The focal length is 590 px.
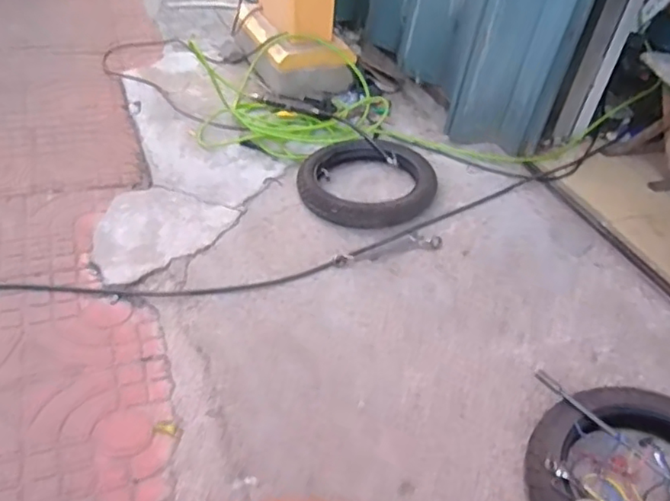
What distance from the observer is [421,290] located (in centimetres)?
124.3

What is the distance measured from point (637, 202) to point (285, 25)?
119.7 cm

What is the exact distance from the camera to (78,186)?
1480mm

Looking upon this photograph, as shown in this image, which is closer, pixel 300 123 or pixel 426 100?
pixel 300 123

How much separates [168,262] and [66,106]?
2.718ft

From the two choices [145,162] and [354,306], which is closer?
[354,306]

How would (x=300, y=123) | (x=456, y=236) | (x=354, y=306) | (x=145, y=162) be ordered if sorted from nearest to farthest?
(x=354, y=306) < (x=456, y=236) < (x=145, y=162) < (x=300, y=123)

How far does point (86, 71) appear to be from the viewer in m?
2.026

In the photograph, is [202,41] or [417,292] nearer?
[417,292]

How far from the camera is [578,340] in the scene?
1.139m

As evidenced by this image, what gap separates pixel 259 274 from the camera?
1253 mm

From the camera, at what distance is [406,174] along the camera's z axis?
1538 mm

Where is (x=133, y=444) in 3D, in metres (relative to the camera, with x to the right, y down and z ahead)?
(-0.325, 0.314, 0.959)

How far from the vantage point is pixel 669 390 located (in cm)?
102.9

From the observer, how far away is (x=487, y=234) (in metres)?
1.372

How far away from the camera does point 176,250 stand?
1298mm

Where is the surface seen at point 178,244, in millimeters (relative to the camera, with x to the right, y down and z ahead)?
(-340, -13, 1313)

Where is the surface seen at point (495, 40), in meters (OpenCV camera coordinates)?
(0.405, -0.525, 1.505)

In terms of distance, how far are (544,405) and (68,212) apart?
1.119 metres

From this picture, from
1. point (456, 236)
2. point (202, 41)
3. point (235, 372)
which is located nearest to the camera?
point (235, 372)

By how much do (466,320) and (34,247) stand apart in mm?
934

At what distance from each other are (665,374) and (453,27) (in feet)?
4.004

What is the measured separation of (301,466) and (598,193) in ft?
3.498
